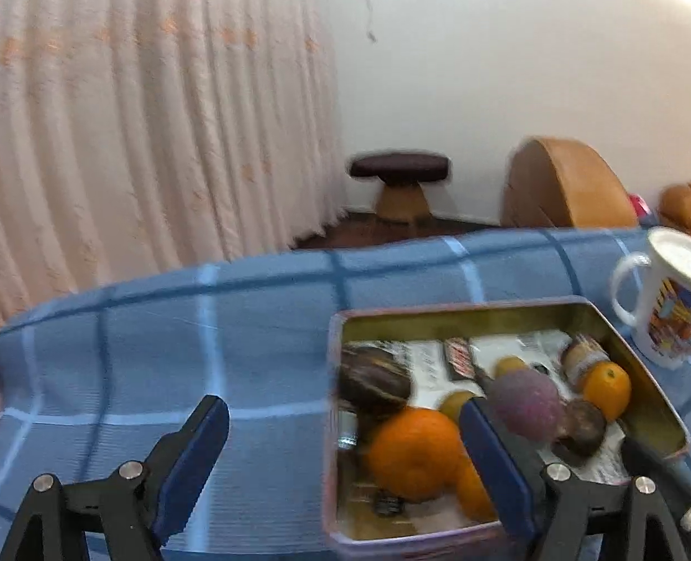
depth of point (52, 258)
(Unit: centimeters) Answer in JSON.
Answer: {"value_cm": 69.3}
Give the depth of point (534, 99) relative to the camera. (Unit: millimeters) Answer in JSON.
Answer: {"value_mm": 1787}
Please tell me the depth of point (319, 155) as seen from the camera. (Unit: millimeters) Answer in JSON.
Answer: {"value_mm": 2121}
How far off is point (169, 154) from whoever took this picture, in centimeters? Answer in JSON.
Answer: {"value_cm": 108.4}
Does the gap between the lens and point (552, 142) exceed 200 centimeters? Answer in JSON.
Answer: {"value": false}
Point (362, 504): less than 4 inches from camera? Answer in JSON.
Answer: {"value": false}
